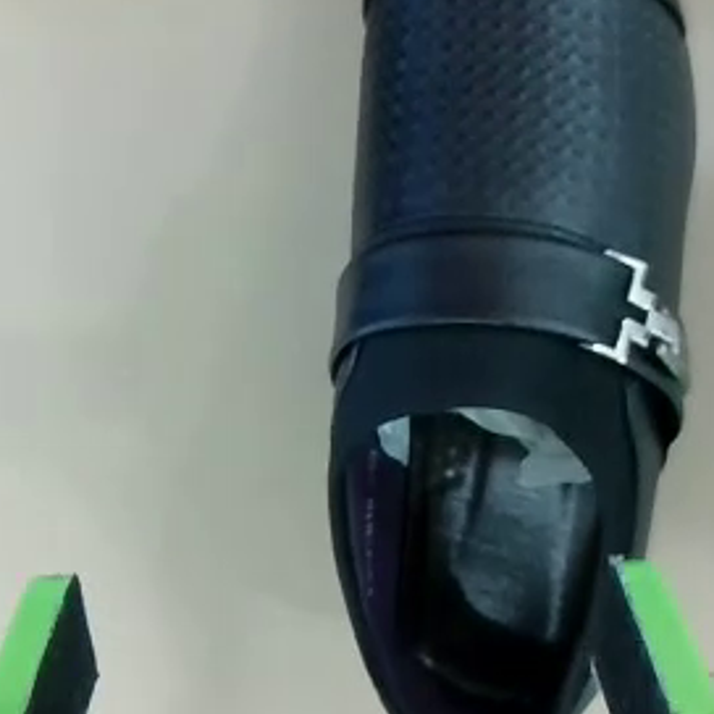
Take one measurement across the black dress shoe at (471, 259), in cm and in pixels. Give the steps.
Real size ≈ 7.7 cm
Endpoints: (352, 254), (682, 268)
Size in the image = sqrt((682 - 352)^2 + (268 - 254)^2) = 330 px
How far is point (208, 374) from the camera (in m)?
0.316
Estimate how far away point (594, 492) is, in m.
0.198
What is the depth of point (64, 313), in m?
0.328
